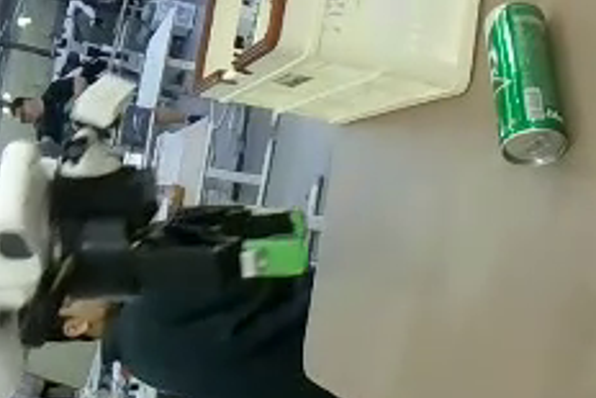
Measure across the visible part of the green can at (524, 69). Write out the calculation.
Real span ≈ 13.3 cm
Edge pixels: (516, 2), (536, 163)
Span in the image = √((536 − 516)² + (163 − 2)²) = 162 px
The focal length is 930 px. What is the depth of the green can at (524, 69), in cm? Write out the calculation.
Distance from the camera = focal length × real span / span in the image = 930 × 13.3 / 162 = 76.4 cm
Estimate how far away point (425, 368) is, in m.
0.881
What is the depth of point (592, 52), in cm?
70.1
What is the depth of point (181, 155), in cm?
317.9
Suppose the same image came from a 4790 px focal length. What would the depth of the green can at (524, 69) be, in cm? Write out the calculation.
Distance from the camera = focal length × real span / span in the image = 4790 × 13.3 / 162 = 393.3 cm
